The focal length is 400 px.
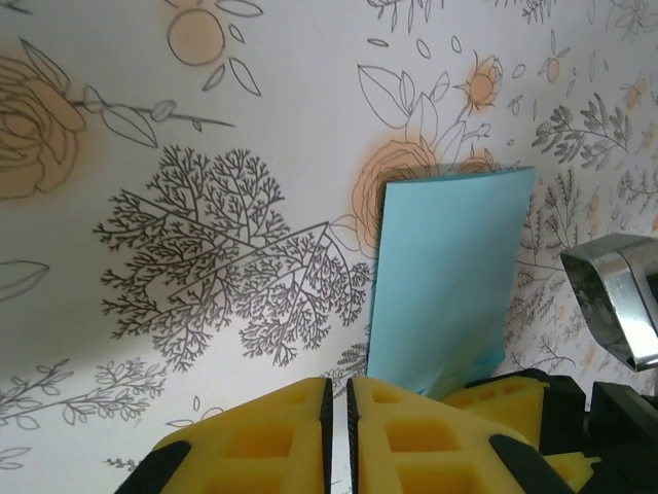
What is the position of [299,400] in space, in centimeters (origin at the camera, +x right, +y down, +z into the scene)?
(-0.7, 3.0, 7.9)

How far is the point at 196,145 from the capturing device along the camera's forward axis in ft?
0.308

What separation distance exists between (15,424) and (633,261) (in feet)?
0.570

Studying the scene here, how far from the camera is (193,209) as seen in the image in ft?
0.322

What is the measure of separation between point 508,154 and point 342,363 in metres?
0.110

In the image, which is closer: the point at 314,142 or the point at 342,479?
the point at 314,142

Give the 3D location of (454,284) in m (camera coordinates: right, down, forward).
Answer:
(0.053, 0.016, 0.173)

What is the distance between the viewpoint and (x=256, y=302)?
0.116 m

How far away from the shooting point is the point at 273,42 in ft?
0.320

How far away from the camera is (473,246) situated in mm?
172

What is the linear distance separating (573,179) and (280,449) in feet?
0.676

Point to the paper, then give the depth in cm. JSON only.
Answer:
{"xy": [447, 279], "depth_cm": 16.8}

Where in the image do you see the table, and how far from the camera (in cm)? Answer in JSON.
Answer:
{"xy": [258, 102], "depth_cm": 10.0}

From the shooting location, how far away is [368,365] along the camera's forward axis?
0.504 ft

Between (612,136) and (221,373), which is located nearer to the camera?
(221,373)

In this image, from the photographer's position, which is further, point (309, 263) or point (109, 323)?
point (309, 263)

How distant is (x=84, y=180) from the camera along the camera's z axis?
0.083m

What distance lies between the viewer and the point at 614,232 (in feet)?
0.865

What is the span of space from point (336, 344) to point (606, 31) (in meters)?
0.190
